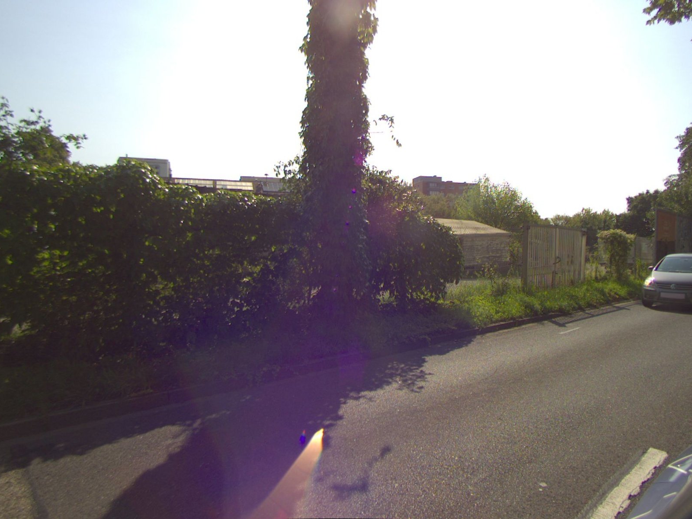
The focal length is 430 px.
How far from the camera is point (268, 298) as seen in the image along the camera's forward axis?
6.43 metres

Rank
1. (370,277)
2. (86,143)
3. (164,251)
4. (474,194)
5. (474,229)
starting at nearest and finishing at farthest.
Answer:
(86,143) < (164,251) < (370,277) < (474,229) < (474,194)

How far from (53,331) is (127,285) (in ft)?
2.80

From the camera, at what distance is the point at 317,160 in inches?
263

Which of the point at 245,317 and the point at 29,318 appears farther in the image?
the point at 245,317

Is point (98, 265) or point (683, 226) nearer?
point (98, 265)

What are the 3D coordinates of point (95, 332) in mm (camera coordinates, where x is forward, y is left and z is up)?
(4902, 2886, -807)

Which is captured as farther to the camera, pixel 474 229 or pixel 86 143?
pixel 474 229

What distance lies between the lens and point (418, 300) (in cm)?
884

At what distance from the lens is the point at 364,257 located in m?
7.66

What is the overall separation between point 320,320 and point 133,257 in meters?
2.89

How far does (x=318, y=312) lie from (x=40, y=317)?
3.71 m

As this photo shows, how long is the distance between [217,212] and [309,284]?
6.12 ft

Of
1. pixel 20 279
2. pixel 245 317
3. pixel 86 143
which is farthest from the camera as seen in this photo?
pixel 245 317

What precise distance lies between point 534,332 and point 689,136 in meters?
43.4

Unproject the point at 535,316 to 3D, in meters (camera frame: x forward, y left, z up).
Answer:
(9.80, -4.28, -1.23)

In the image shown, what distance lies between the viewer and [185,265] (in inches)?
212

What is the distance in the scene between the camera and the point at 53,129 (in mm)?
4493

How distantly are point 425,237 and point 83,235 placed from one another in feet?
20.6

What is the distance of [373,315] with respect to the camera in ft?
24.3

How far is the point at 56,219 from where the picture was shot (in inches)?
178

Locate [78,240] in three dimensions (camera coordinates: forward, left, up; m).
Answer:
(4.66, 2.95, 0.21)

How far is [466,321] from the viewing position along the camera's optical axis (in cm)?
813
